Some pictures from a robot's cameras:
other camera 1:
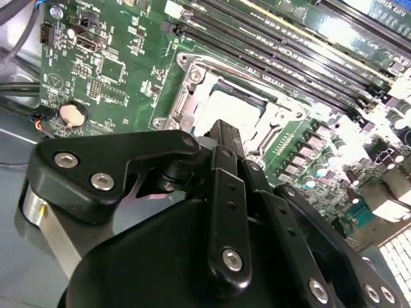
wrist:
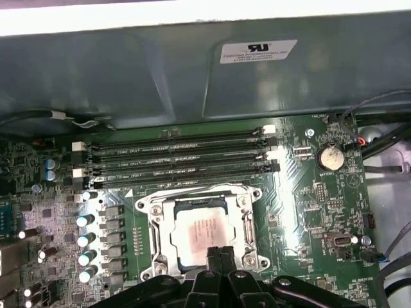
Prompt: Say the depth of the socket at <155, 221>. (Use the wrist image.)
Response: Approximately 20.3 cm.

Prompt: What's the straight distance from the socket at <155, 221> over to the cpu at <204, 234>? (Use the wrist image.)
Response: Roughly 4.1 cm in a straight line.

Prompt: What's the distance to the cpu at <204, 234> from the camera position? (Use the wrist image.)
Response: Depth: 19.9 cm.

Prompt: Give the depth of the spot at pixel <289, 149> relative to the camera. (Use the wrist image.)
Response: 21.8 cm from the camera.

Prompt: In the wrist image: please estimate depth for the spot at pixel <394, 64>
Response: 13.6 cm from the camera.

